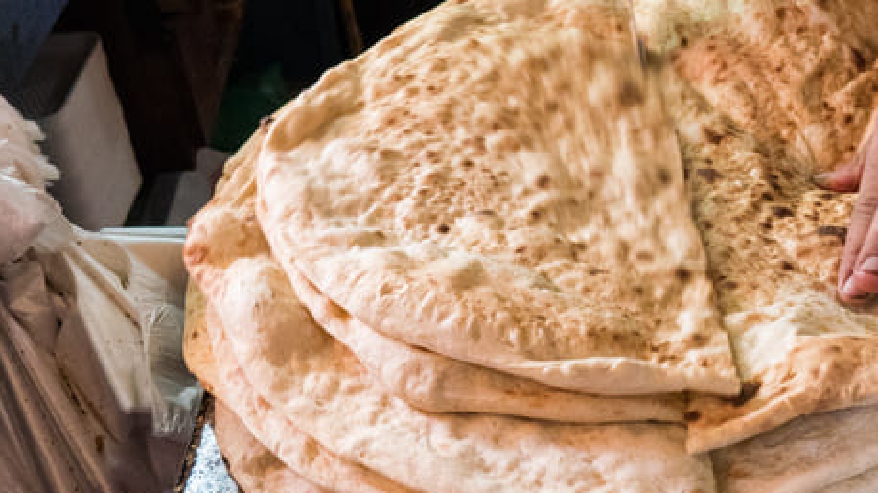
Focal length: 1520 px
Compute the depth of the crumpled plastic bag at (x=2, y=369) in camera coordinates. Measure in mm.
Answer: 836 millimetres
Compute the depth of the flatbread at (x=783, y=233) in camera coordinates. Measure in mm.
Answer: 783 millimetres
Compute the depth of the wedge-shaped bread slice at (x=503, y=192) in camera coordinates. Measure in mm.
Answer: 782 millimetres
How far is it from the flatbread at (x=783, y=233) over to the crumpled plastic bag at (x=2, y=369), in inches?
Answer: 17.1 inches
